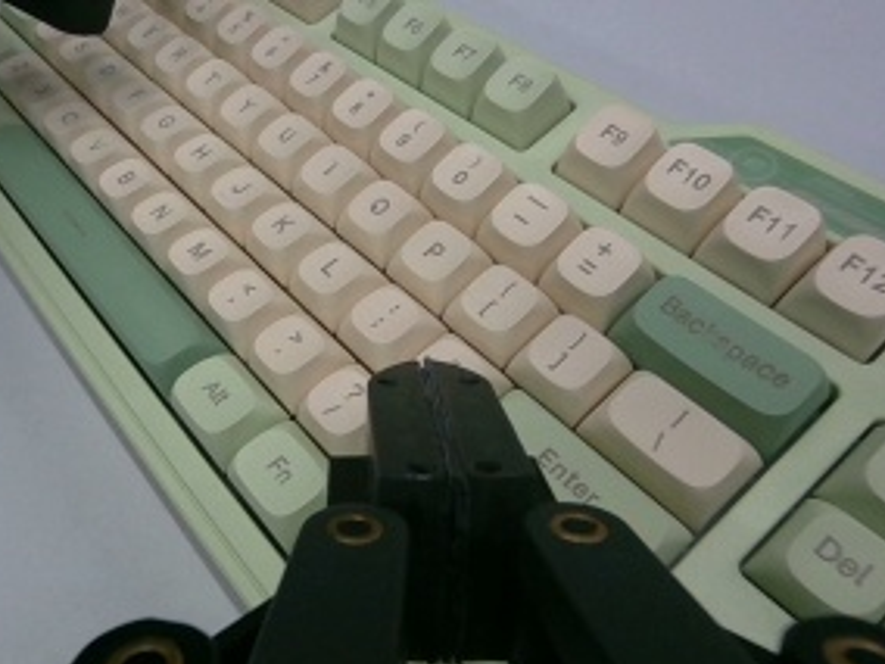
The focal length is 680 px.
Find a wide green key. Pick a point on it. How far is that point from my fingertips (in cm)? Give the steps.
Where the fingertips would meet: at (417, 413), depth ≈ 11.2 cm
Wide green key: at (687, 338), depth ≈ 12.5 cm
Forward = object depth − fingertip depth = 12.5 − 11.2 = 1.3 cm
Right of the fingertips ≈ 5.1 cm
Down from the fingertips ≈ -1.3 cm
Distance = √(forward² + right² + down²) = √(1.3² + 5.1² + (-1.3)²) = 5.4 cm
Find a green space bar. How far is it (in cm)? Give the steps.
Pixel: (151, 319)
Edges: (69, 273), (119, 231)
Size in pixels = √((119 − 69)² + (273 − 231)²) = 65 px
Actual size ≈ 1.6 cm
Distance from the camera = focal length × actual size ÷ size in pixels = 680 × 1.6 ÷ 65 = 16.7 cm
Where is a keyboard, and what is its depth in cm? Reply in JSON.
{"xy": [297, 194], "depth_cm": 17.2}
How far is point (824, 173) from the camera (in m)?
0.144
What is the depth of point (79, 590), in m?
0.154
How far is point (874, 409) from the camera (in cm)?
11.9
